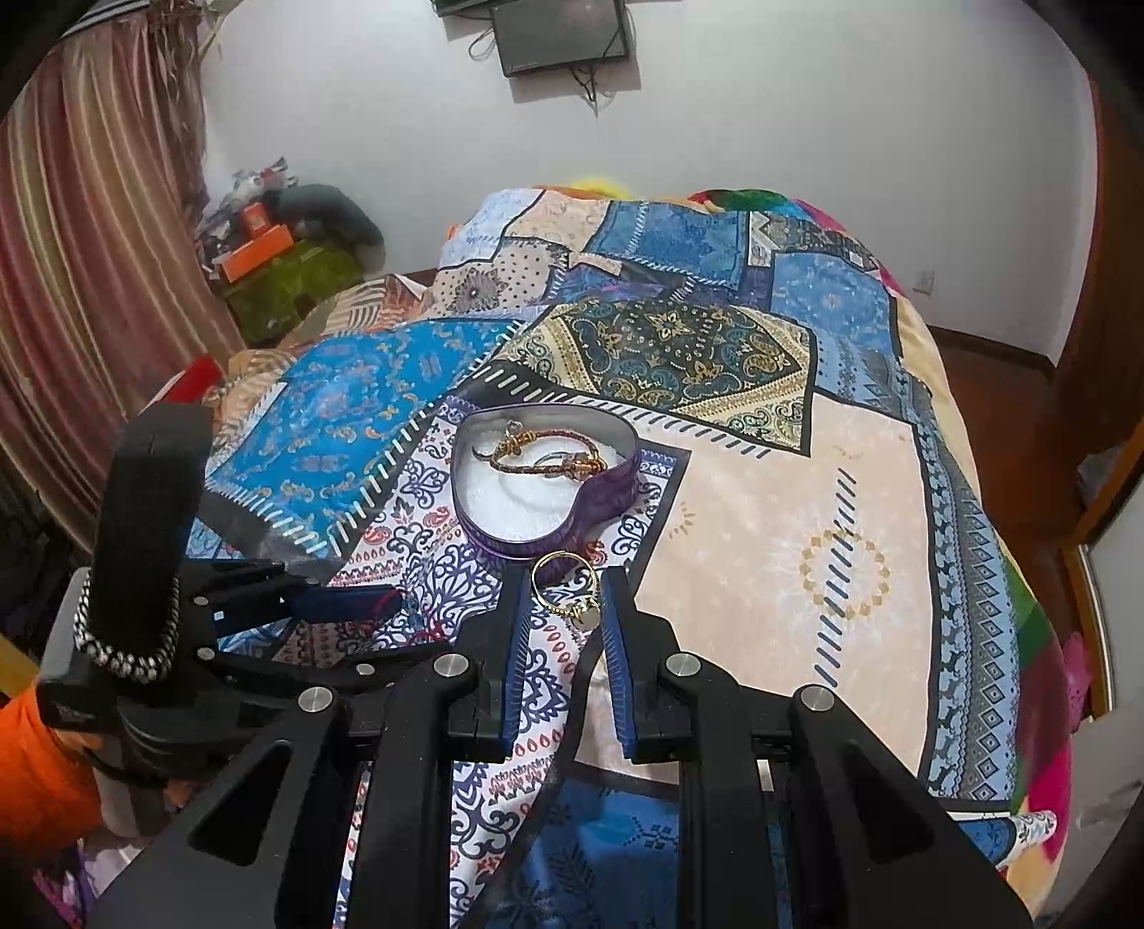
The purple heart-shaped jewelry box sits 0.213 m from the camera.
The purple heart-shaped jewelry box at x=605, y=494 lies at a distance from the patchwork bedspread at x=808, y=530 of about 0.115 m.
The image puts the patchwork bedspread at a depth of 0.211 m.
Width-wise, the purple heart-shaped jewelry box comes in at 0.091 m.
